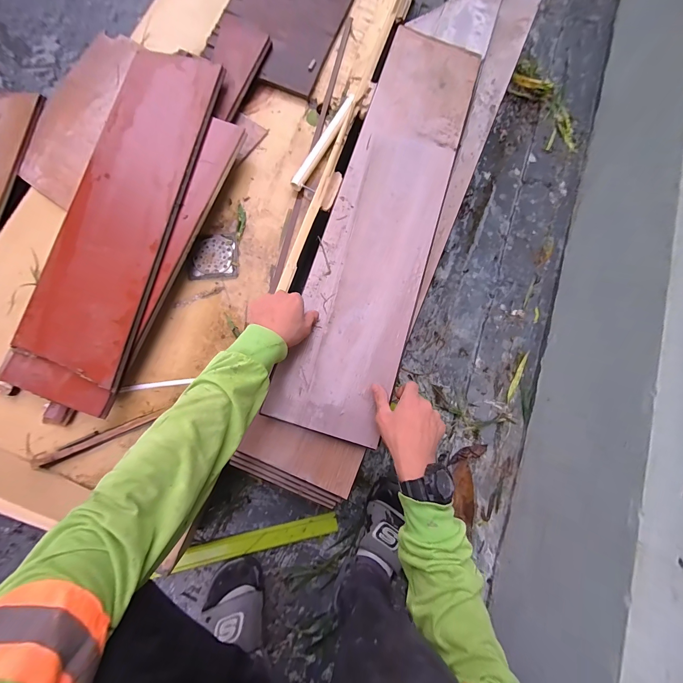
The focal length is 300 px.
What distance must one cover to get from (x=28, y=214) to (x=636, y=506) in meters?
1.124

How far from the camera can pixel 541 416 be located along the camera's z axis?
1.980 ft

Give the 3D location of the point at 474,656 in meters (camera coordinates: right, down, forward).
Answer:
(0.131, 0.311, 0.296)

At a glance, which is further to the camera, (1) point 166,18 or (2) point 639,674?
(1) point 166,18

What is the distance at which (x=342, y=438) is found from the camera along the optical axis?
48.2 cm

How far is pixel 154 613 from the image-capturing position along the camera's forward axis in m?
0.273

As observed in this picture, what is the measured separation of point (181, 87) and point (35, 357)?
595 mm

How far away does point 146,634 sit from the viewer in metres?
0.259

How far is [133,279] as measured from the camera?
0.552 metres

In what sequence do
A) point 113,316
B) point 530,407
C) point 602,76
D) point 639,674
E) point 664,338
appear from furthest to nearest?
point 602,76 > point 530,407 > point 113,316 > point 664,338 > point 639,674

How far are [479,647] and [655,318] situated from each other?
49.7 centimetres

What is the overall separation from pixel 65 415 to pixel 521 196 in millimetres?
1096

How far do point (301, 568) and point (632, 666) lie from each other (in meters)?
0.474

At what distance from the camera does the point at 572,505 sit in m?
0.480

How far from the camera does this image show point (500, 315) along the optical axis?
0.687 m

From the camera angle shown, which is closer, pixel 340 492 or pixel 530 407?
pixel 340 492

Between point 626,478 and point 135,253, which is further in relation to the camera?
point 135,253

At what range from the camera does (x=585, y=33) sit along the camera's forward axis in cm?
86.8

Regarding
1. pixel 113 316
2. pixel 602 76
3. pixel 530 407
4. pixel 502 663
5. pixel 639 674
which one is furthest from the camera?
pixel 602 76

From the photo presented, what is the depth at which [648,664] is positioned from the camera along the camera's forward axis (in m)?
0.343

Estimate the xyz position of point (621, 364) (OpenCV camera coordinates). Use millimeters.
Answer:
(448, 38, 480)

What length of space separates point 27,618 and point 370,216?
1.999 ft

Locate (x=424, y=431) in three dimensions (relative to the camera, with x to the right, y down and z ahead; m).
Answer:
(0.114, 0.123, 0.411)
